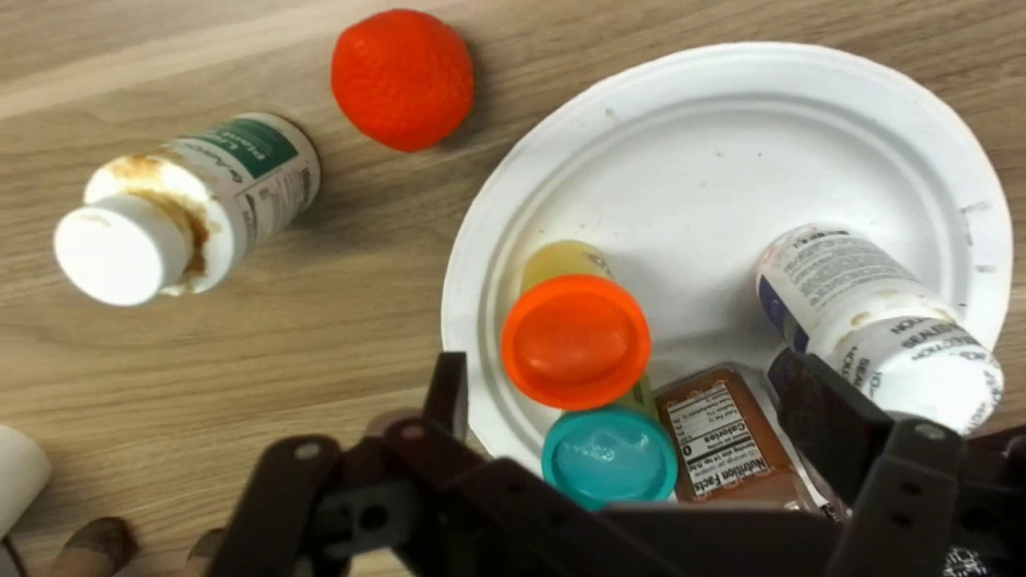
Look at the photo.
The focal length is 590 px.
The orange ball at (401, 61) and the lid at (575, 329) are 9.9 cm apart.
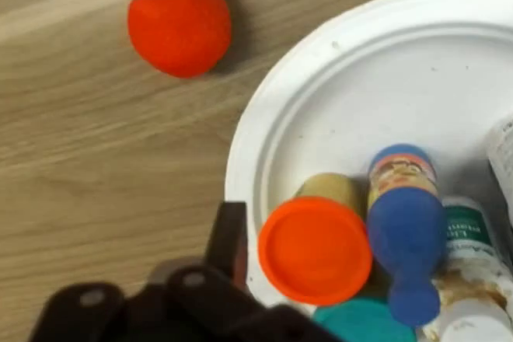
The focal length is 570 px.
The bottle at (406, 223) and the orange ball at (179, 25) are 12.2 cm apart.
